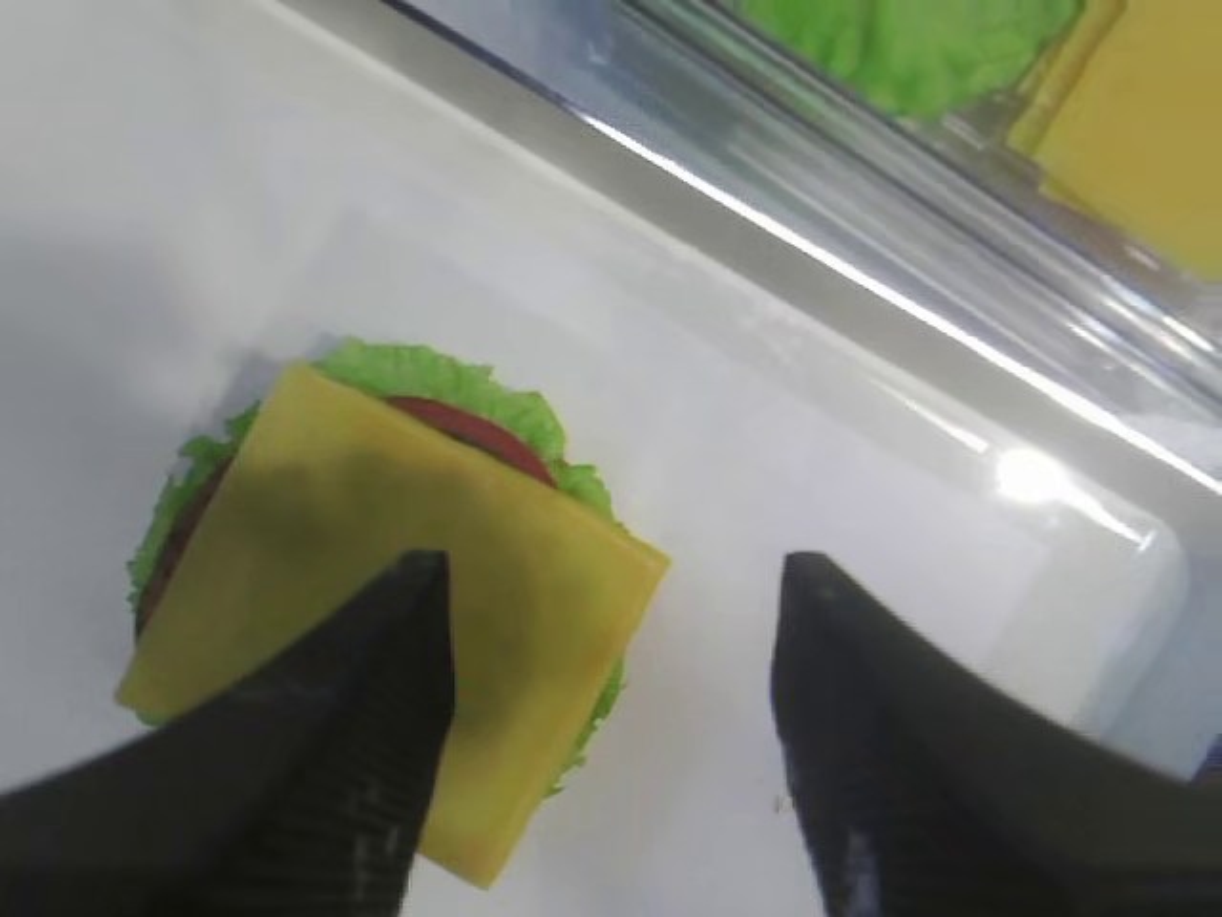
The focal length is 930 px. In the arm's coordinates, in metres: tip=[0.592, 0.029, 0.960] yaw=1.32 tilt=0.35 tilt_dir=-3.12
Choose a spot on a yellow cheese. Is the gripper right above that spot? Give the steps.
Yellow cheese: pixel (337, 486)
Going straight down, the gripper lands at: (655, 507)
Gap right in the picture ≈ -0.065 m
Gap up in the picture ≈ 0.009 m
Picture right, in the arm's axes = (cos(yaw), sin(yaw)) = (cos(1.32), sin(1.32)) = (0.248, 0.969)
Picture up, in the arm's axes = (-sin(yaw), cos(yaw)) = (-0.969, 0.248)
Move = gap right × picture right + gap up × picture up = -0.065 × (0.248, 0.969) + 0.009 × (-0.969, 0.248) = (-0.025, -0.061) m
Goal = tip + move = (0.592, 0.029) + (-0.025, -0.061) = (0.567, -0.032) m
Distance to move = √((-0.025)² + (-0.061)²) = 0.066 m
Lined up (within 0.02 m)? 0.066 ≥ 0.02, so no
